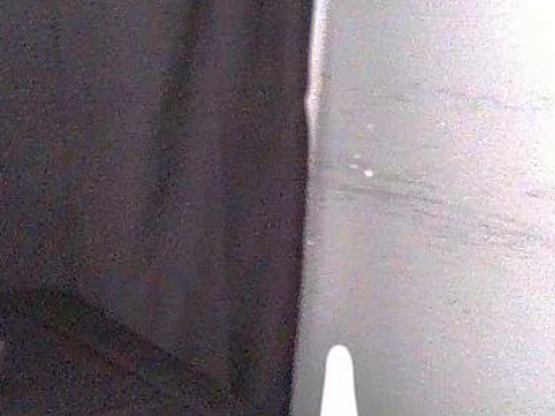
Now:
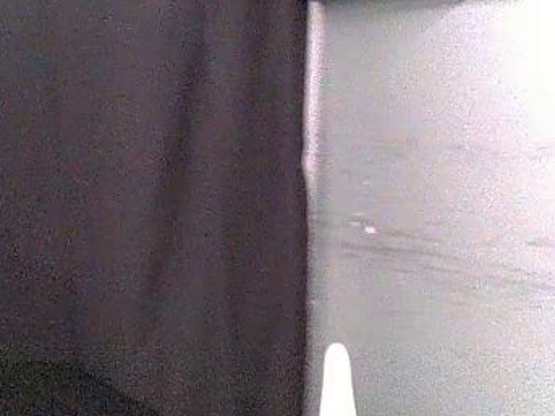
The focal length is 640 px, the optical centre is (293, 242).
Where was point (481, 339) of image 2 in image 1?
[471, 285]
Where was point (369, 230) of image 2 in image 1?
[367, 173]
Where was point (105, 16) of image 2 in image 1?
out of view
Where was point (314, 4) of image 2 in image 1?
out of view
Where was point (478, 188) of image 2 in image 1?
[478, 136]
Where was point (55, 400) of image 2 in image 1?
[50, 326]
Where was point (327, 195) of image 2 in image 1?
[327, 135]
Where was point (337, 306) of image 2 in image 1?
[331, 247]
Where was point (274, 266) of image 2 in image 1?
[270, 204]
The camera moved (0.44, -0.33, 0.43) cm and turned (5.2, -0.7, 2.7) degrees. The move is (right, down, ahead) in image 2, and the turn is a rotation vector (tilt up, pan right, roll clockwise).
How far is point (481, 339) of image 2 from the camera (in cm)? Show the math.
Same point in image 1: (471, 285)
Lens distortion: small
Corrected for the turn = (471, 285) rotated by (-5.2, 0.7, -2.7) degrees = (484, 335)
Shift in y = 335 − 339 = -4 px, too small to triangulate
Depth ≈ 71.6 cm
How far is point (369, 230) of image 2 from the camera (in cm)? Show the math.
Same point in image 1: (367, 173)
Lens distortion: small
Corrected for the turn = (367, 173) rotated by (-5.2, 0.7, -2.7) degrees = (373, 228)
Shift in x = 373 − 369 = 4 px, too small to triangulate
Depth ≈ 81.0 cm
